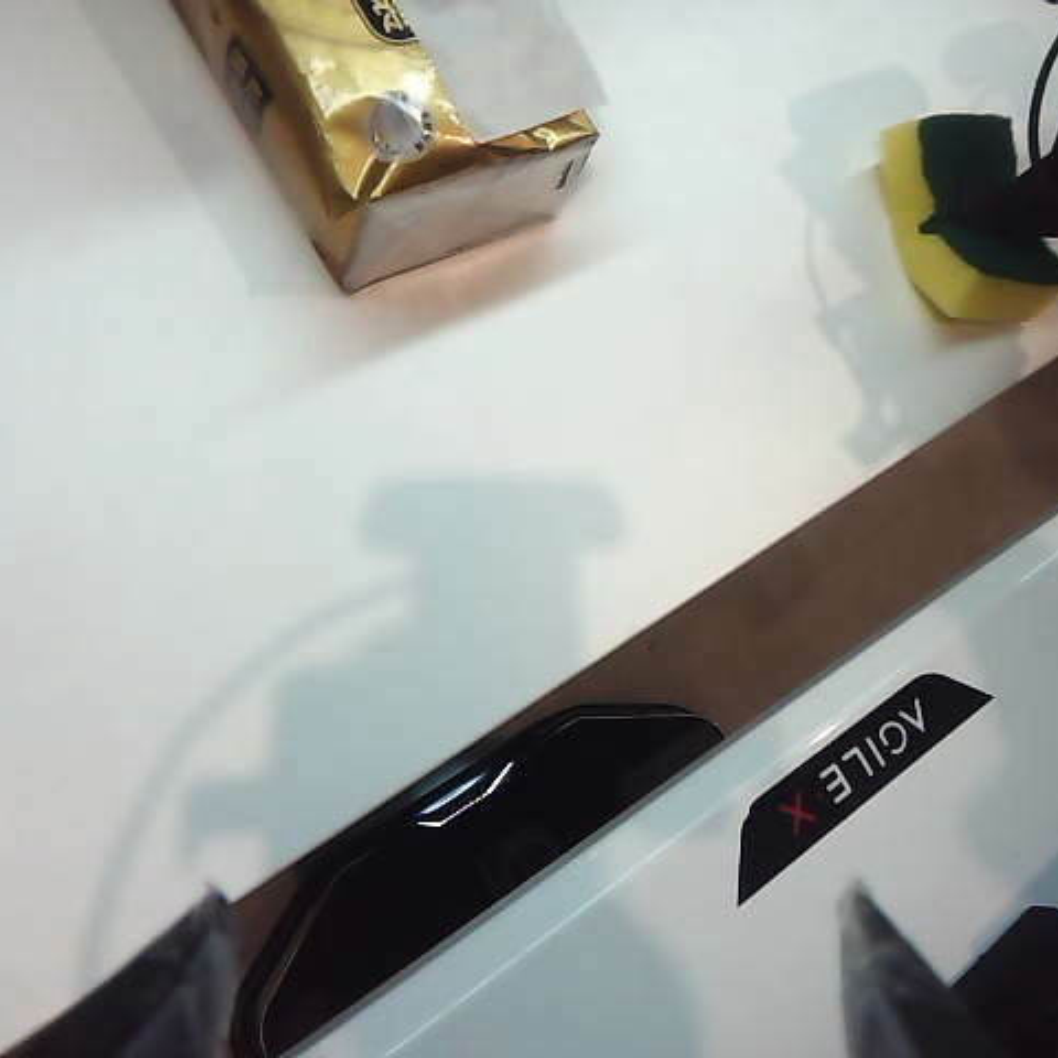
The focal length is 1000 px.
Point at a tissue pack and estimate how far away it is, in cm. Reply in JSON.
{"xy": [333, 87], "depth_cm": 32.8}
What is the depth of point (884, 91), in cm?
50.8
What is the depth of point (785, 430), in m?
0.435
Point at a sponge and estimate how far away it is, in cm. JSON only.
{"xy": [951, 159], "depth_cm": 47.9}
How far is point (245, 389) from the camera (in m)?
0.351
